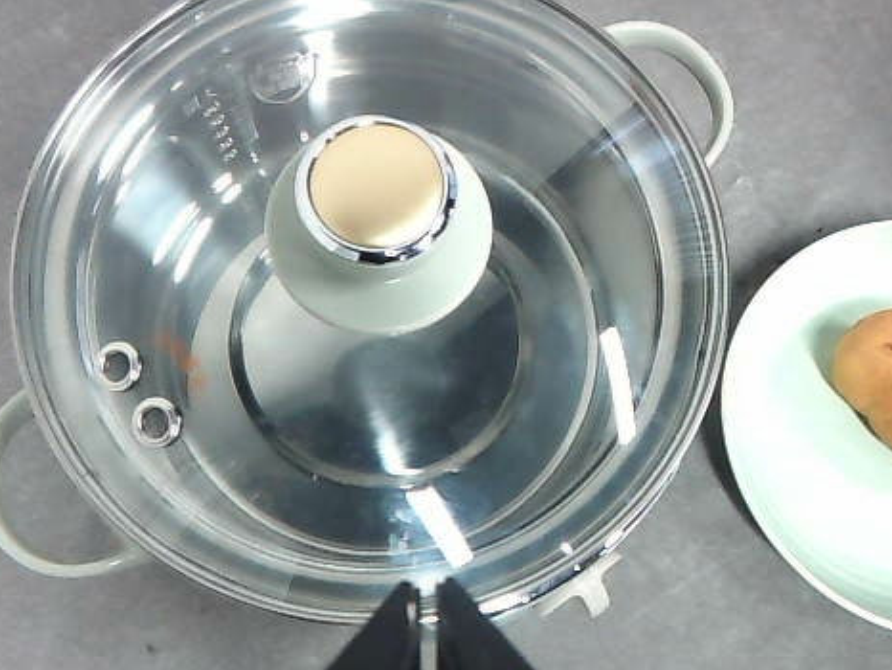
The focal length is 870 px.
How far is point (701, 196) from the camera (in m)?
0.314
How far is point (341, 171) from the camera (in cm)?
24.9
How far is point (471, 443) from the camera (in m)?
0.398
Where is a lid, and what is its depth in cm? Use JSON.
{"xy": [307, 462], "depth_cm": 38.6}
